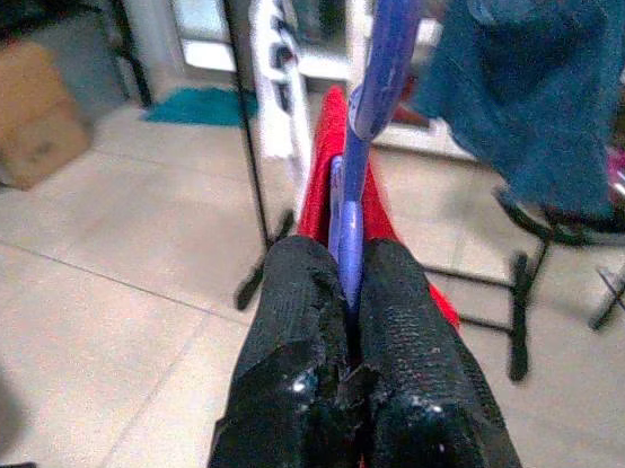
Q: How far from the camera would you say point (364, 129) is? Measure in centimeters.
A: Roughly 6.9 centimeters.
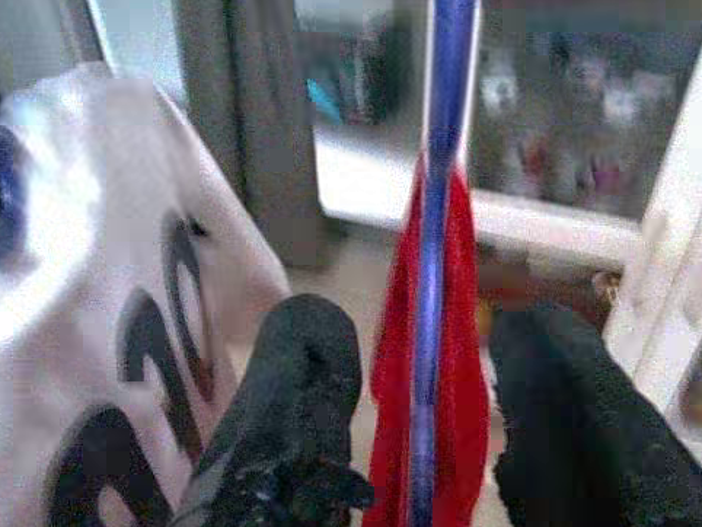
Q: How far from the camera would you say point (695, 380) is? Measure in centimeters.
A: Roughly 76.9 centimeters.
